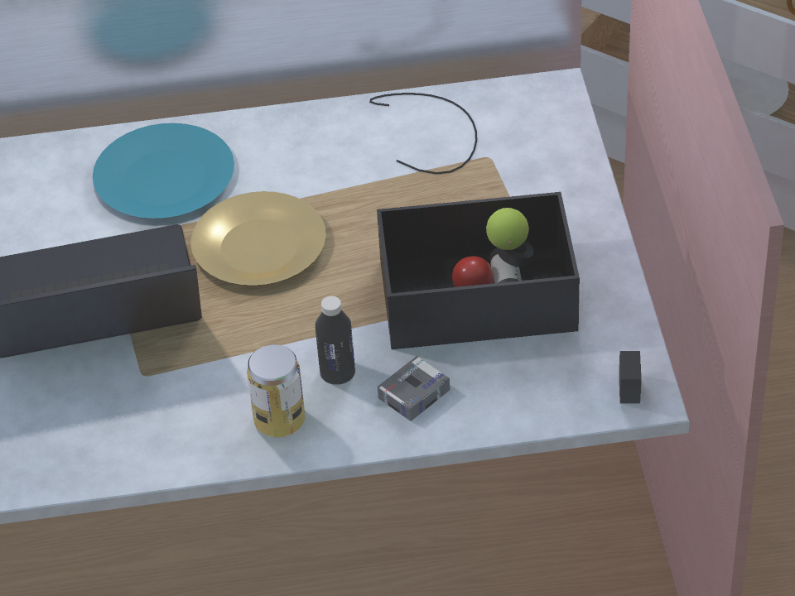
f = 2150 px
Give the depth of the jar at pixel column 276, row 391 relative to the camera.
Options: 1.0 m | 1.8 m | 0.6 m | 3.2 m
3.2 m
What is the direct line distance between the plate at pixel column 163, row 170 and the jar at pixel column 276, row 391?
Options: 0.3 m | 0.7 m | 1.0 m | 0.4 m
0.7 m
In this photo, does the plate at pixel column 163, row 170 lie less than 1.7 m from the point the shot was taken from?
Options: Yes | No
No
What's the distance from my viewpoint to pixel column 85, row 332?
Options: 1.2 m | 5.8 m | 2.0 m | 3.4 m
3.4 m
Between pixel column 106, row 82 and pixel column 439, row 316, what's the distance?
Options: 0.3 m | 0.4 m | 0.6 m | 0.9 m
0.9 m
